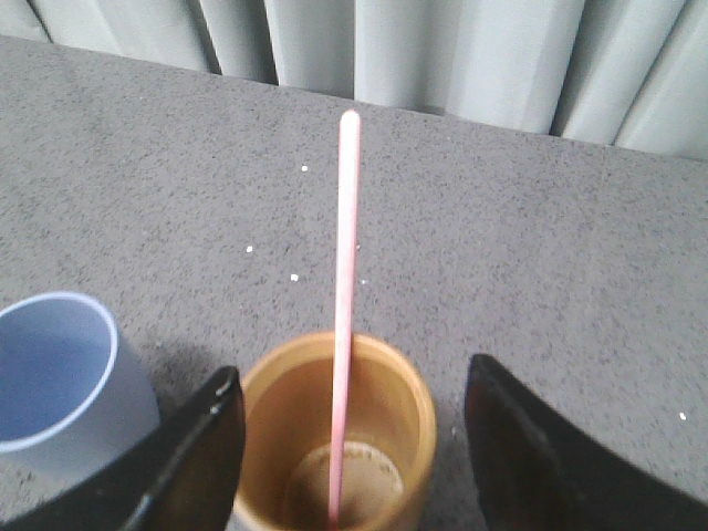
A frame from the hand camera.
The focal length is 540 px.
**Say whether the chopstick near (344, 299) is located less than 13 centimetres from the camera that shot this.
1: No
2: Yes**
1: No

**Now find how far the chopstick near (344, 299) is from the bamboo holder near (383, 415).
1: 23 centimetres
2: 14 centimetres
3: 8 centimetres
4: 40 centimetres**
3: 8 centimetres

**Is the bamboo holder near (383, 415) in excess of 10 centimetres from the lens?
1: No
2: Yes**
2: Yes

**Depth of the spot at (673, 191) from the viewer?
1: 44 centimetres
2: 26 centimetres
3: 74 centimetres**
1: 44 centimetres

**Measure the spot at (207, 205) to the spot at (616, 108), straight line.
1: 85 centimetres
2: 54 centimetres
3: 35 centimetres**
3: 35 centimetres

